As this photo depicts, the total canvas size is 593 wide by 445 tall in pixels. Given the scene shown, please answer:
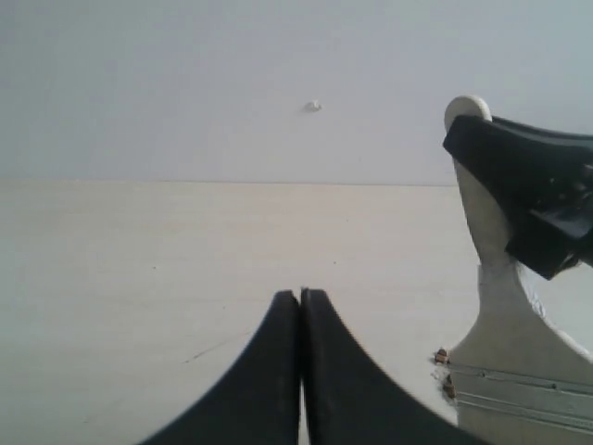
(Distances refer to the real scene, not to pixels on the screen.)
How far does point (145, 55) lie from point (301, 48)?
0.203 metres

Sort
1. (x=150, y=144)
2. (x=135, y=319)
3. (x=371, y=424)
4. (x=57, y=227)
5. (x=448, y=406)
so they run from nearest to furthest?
(x=371, y=424) < (x=448, y=406) < (x=135, y=319) < (x=57, y=227) < (x=150, y=144)

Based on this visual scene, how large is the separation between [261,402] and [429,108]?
67.2 centimetres

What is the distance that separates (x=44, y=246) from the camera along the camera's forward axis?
504 mm

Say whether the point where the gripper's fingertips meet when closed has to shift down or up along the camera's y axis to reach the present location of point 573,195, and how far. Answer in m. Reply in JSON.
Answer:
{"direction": "up", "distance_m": 0.034}

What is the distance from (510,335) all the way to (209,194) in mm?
536

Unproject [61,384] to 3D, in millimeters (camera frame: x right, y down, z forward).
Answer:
(-174, 136, 344)

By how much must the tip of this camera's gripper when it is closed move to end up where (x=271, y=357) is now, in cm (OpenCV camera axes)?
(-0.6, -0.4, -3.6)

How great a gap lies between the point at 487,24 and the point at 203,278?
510 mm

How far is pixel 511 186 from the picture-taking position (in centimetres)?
14.9

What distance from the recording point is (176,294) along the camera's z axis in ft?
1.474

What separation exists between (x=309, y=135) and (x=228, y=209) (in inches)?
6.56

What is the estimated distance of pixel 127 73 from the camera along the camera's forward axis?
59.7cm

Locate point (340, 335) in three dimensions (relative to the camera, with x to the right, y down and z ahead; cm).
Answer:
(0.9, 2.7, 9.1)

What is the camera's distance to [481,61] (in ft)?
2.165

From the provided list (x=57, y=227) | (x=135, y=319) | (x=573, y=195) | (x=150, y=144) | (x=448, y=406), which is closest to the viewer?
(x=573, y=195)

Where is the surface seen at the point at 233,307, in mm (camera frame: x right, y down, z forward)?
(-59, 101, 439)

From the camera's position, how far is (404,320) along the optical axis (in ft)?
1.462

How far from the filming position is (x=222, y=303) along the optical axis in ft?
1.452

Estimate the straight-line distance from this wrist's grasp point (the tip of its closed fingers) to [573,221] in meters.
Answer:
0.090

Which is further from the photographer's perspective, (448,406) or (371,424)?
(448,406)

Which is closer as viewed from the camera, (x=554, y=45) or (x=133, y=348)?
(x=133, y=348)

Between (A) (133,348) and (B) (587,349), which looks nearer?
(A) (133,348)

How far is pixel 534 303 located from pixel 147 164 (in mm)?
592

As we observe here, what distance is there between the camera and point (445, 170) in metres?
0.749

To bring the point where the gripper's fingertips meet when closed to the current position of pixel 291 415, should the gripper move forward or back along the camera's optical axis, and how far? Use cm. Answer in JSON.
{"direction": "back", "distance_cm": 5.3}

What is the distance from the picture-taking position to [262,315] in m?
0.432
